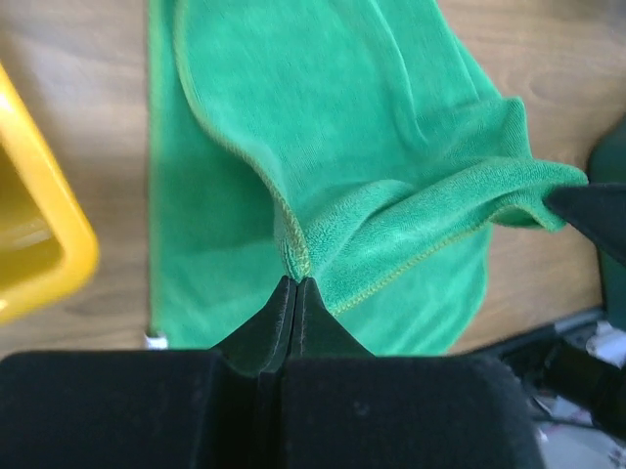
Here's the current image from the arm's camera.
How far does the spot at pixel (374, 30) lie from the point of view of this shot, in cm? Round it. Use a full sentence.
In camera coordinates, the spot at pixel (374, 30) has a depth of 25cm.

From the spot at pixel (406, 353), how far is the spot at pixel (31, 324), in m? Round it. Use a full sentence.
The real-world distance between the spot at pixel (406, 353) and the spot at pixel (31, 324) is approximately 0.27m.

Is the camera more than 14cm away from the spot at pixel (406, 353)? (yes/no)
yes

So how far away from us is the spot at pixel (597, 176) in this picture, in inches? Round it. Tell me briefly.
The spot at pixel (597, 176) is at a depth of 16in.

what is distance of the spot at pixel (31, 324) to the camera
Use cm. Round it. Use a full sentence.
The estimated depth of the spot at pixel (31, 324) from the camera is 19cm.

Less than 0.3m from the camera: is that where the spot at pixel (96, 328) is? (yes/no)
yes

